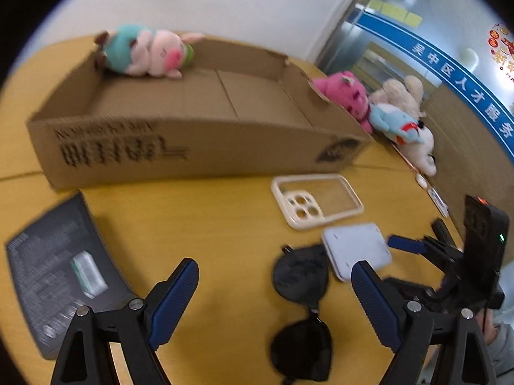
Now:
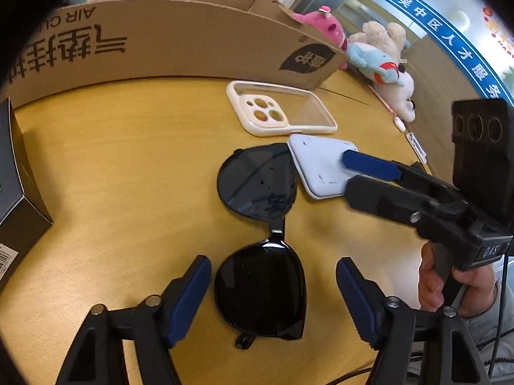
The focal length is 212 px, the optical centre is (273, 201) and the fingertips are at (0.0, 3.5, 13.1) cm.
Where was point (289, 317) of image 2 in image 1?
[320, 366]
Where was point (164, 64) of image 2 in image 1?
[220, 167]
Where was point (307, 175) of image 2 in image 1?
[337, 263]
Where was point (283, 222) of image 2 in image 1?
[318, 304]
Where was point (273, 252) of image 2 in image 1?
[311, 324]
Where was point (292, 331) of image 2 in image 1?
[322, 375]
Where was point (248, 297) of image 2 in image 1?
[293, 355]
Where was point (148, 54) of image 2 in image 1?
[206, 160]
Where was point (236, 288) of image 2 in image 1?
[285, 349]
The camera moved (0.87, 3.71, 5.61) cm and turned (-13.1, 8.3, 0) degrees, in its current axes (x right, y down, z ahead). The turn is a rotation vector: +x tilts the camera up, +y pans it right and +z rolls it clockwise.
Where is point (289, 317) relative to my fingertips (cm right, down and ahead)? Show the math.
Match in image 1: (320, 366)
Lens distortion: too large to triangulate
Depth ≈ 11.5 cm
Right of the camera ≈ 1.0 cm
Down from the camera ≈ 7.1 cm
From the fingertips = (right, down, depth) - fingertips = (1.0, 7.1, 11.5) - (0.0, 3.5, 13.1) = (1.0, 3.6, -1.6) cm
Between the fingers? no
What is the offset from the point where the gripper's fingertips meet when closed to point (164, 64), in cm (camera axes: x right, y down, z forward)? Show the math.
Match in image 1: (220, 167)
Lens distortion: too large to triangulate
Depth ≈ 14.0 cm
Right of the camera ≈ -9.6 cm
Down from the camera ≈ -12.2 cm
From the fingertips = (right, down, depth) - fingertips = (-9.6, -12.2, 14.0) - (0.0, 3.5, 13.1) = (-9.6, -15.7, 0.9) cm
Between the fingers? no
